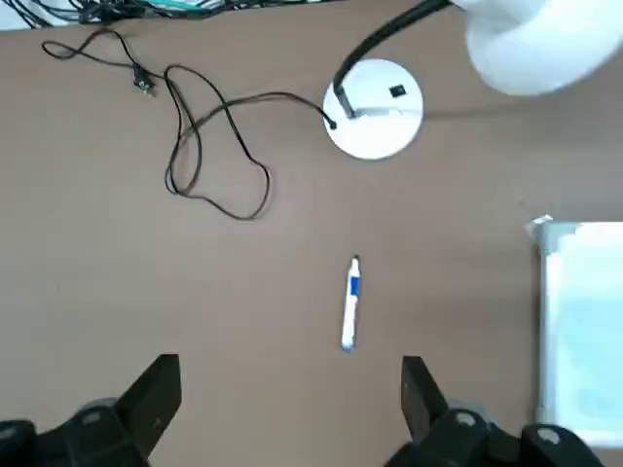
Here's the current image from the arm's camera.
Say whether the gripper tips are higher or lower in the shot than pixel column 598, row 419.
higher
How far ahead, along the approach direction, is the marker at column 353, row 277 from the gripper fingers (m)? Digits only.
0.384
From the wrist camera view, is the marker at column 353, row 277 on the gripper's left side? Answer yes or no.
no
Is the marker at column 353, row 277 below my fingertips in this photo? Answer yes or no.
no
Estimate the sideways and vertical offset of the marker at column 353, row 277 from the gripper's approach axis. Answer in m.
0.060 to the right, 0.054 down
